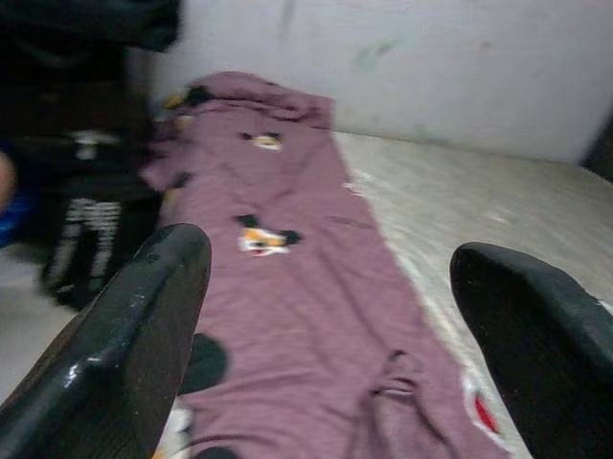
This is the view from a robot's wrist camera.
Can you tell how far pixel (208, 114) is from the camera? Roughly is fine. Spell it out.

one thousand two hundred one millimetres

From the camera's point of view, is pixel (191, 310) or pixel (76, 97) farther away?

pixel (76, 97)

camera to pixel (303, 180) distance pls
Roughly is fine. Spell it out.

nine hundred eighty-two millimetres

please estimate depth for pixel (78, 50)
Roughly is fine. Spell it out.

eight hundred twenty-six millimetres

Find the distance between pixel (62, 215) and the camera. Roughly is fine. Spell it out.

nine hundred thirty millimetres

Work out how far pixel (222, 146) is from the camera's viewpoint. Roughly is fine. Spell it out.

one thousand thirty-one millimetres

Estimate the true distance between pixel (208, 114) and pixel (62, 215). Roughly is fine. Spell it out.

five hundred five millimetres

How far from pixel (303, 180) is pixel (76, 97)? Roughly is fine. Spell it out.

five hundred fifty-nine millimetres

